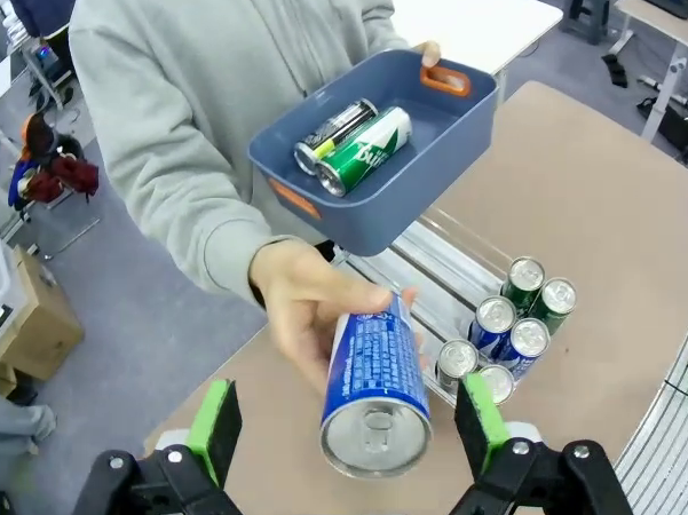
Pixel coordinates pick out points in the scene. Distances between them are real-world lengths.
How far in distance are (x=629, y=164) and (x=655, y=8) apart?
98.3 cm

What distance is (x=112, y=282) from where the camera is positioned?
6.363ft

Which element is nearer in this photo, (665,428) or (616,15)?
(665,428)

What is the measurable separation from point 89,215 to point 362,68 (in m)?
2.37

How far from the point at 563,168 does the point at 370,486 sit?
700 mm

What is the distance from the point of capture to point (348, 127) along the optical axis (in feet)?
1.65

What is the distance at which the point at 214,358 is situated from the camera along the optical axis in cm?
164.1

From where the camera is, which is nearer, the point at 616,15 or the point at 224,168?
the point at 224,168

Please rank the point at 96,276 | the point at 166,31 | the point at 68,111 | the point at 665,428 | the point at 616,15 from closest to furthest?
the point at 166,31 → the point at 665,428 → the point at 96,276 → the point at 616,15 → the point at 68,111

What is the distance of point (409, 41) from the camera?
1.08m

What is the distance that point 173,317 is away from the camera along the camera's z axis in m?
1.77

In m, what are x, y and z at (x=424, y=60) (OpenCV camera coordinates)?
(0.108, -0.267, 0.507)

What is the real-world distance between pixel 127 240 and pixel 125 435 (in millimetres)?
1059

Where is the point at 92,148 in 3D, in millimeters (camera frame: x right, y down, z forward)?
(-1890, -816, 2617)

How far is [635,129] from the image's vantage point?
1.88m

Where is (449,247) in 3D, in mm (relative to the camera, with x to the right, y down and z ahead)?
(185, -17, 710)

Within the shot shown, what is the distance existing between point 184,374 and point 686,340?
1.75m

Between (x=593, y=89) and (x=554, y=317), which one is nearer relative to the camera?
(x=554, y=317)

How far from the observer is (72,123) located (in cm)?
291.8

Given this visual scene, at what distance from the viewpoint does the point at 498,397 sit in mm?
464

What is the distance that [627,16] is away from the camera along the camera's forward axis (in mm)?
2215

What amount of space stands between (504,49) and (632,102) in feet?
5.61

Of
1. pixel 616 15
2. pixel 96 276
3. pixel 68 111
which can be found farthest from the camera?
pixel 68 111
